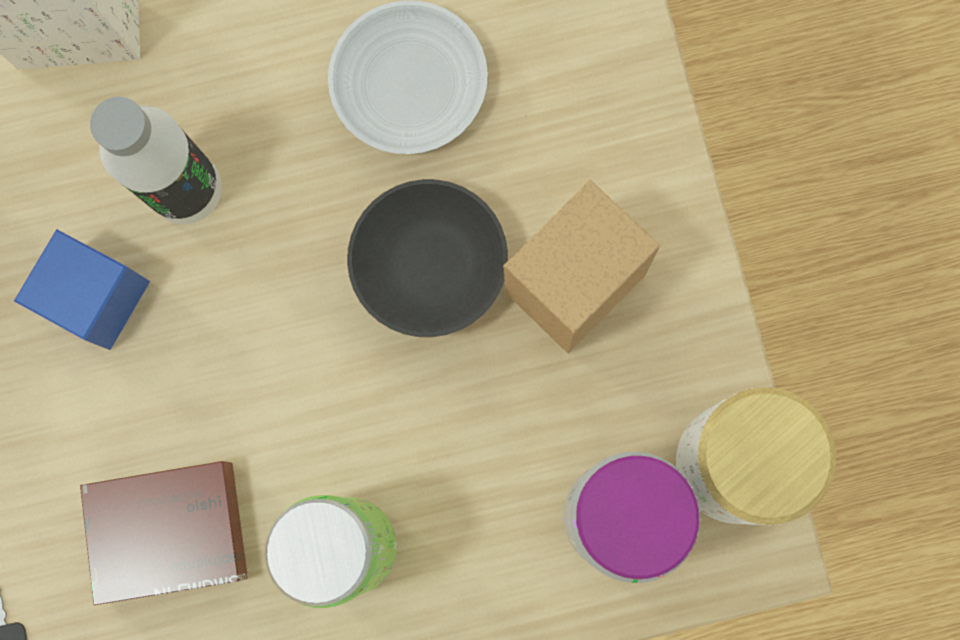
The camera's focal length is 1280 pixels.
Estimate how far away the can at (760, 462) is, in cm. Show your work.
Real size ≈ 7.3 cm
Edge pixels: (725, 399), (793, 520)
Apparent size = sqrt((793 - 725)^2 + (520 - 399)^2) = 139 px
Distance = focal length * real size / apparent size = 1280 * 7.3 / 139 = 67.2 cm
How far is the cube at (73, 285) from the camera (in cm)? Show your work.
Real size ≈ 6.6 cm
Edge pixels: (35, 265), (129, 316)
Apparent size = sqrt((129 - 35)^2 + (316 - 265)^2) = 107 px
Distance = focal length * real size / apparent size = 1280 * 6.6 / 107 = 79.0 cm
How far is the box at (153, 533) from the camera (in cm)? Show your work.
Real size ≈ 9.2 cm
Edge pixels: (87, 545), (239, 519)
Apparent size = sqrt((239 - 87)^2 + (545 - 519)^2) = 154 px
Distance = focal length * real size / apparent size = 1280 * 9.2 / 154 = 76.5 cm
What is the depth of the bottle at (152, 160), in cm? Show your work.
Real size ≈ 4.6 cm
Edge pixels: (126, 187), (183, 130)
Apparent size = sqrt((183 - 126)^2 + (187 - 130)^2) = 81 px
Distance = focal length * real size / apparent size = 1280 * 4.6 / 81 = 72.7 cm
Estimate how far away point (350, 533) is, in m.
0.67
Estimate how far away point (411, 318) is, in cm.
80.0
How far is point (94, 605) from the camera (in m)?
0.77
